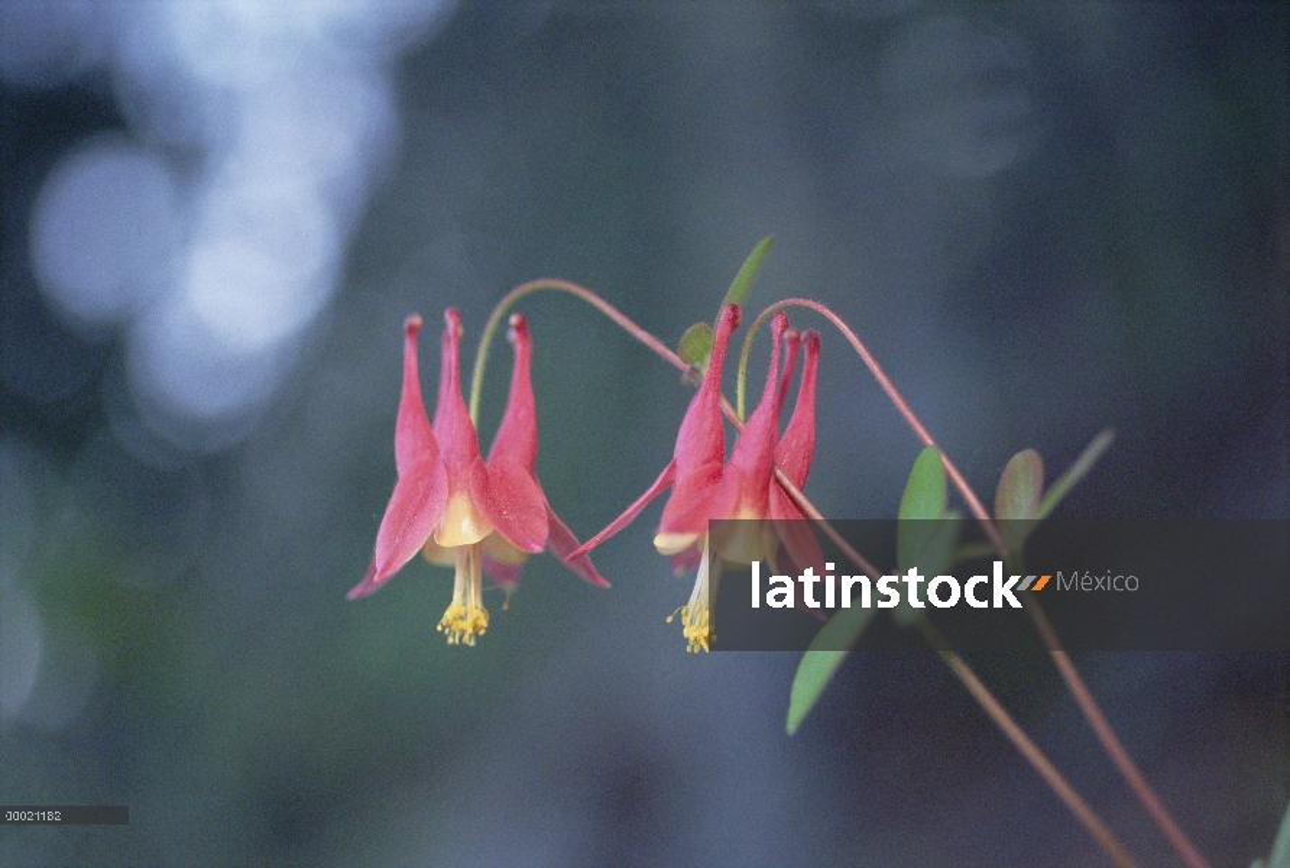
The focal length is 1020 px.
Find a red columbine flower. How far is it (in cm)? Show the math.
Position in the image: (732, 476)
Edge pixels: (689, 647), (787, 317)
Size in the image = sqrt((787 - 689)^2 + (647 - 317)^2) = 344 px
Physical size ≈ 4.1 cm
Distance from the camera = focal length * physical size / size in the image = 1020 * 4.1 / 344 = 12.2 cm
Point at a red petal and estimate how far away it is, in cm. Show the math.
Position in the image: (517, 456)
Edge pixels: (519, 314), (519, 549)
Size in the image = 549 - 314 = 235 px
Physical size ≈ 3.2 cm
Distance from the camera = focal length * physical size / size in the image = 1020 * 3.2 / 235 = 13.9 cm
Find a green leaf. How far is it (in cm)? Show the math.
Position in the image: (924, 524)
Edge pixels: (916, 618), (932, 446)
Size in the image = sqrt((932 - 916)^2 + (618 - 446)^2) = 173 px
Physical size ≈ 1.9 cm
Distance from the camera = focal length * physical size / size in the image = 1020 * 1.9 / 173 = 11.2 cm
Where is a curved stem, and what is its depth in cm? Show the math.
Position in the image: (897, 402)
Edge pixels: (793, 298), (1007, 550)
Size in the image = sqrt((1007 - 793)^2 + (550 - 298)^2) = 331 px
Physical size ≈ 3.9 cm
Distance from the camera = focal length * physical size / size in the image = 1020 * 3.9 / 331 = 12.0 cm
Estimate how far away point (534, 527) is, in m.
0.132
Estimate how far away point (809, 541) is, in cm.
12.2
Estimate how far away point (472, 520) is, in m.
0.132
